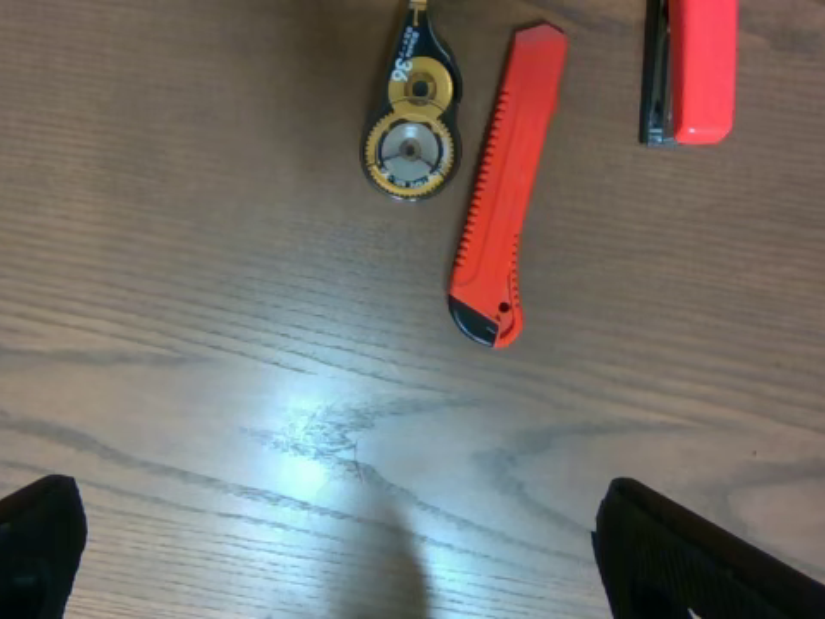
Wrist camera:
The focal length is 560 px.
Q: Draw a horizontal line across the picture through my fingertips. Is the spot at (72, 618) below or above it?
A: below
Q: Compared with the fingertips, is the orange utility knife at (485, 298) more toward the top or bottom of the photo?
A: top
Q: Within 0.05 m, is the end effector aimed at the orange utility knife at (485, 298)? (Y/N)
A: N
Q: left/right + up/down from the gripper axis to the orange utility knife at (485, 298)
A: 0.072 m to the right, 0.038 m down
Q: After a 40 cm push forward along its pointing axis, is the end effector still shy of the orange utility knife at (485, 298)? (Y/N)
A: N
